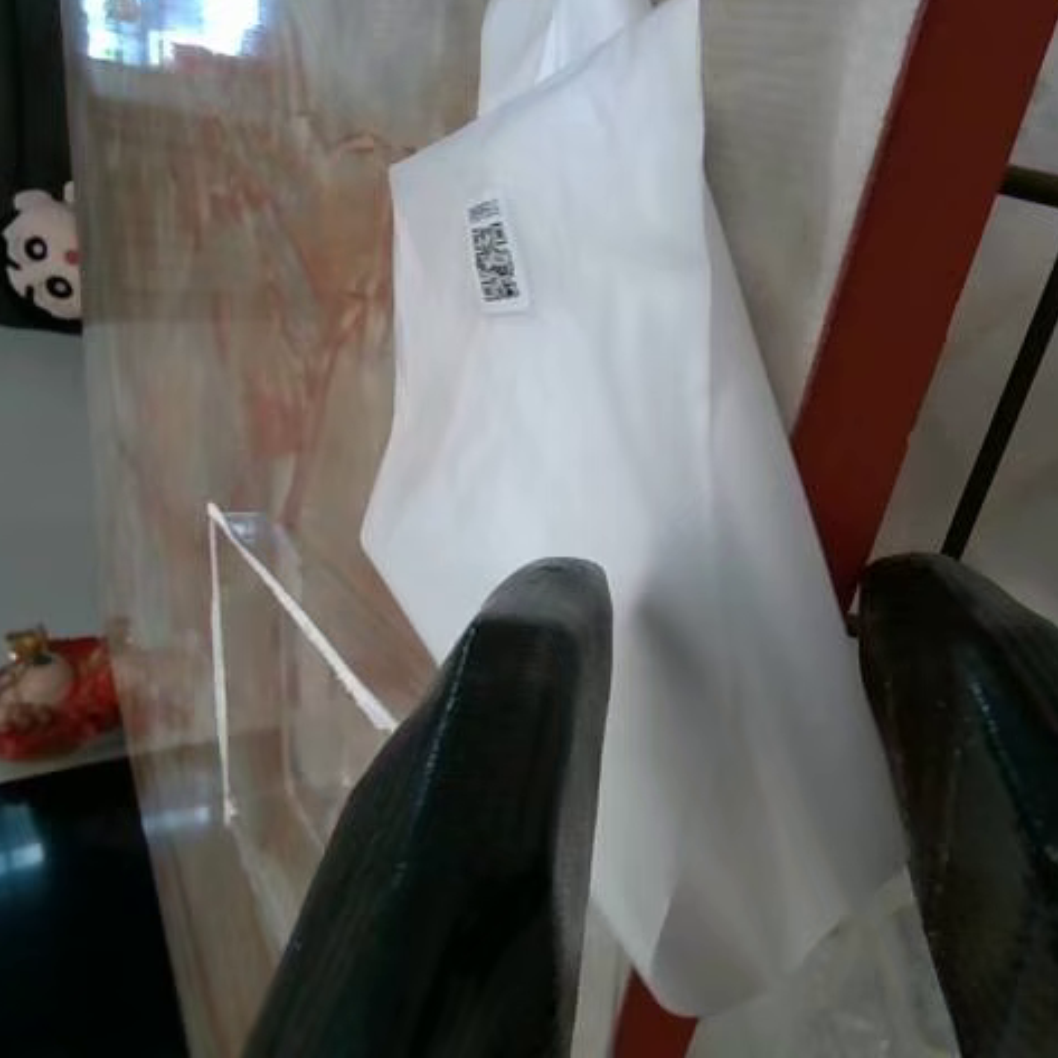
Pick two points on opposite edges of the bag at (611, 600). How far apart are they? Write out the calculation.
Actual span ≈ 13.5 cm
Endpoints: (483, 77), (711, 1009)
Span in pixels = √((711 - 483)² + (1009 - 77)²) = 959 px
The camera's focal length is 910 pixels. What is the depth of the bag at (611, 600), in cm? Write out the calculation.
Depth = focal length × actual span / span in pixels = 910 × 13.5 / 959 = 12.8 cm
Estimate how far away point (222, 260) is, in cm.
30.7
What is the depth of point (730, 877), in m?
0.107
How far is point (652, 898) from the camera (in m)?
0.114
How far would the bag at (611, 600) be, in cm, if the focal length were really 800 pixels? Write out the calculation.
Depth = focal length × actual span / span in pixels = 800 × 13.5 / 959 = 11.3 cm
